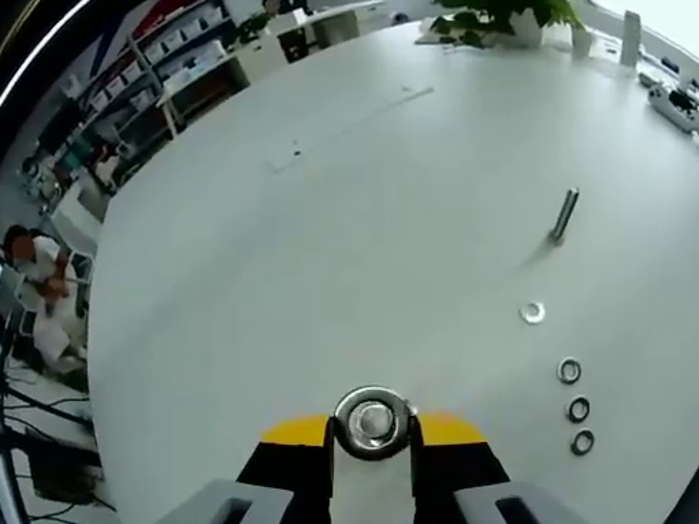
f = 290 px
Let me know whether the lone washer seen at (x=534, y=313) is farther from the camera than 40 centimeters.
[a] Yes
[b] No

[b]

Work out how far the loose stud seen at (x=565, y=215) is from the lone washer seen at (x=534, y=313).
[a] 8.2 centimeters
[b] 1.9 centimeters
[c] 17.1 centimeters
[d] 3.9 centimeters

[a]

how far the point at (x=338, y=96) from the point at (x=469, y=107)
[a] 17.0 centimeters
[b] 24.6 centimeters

[b]

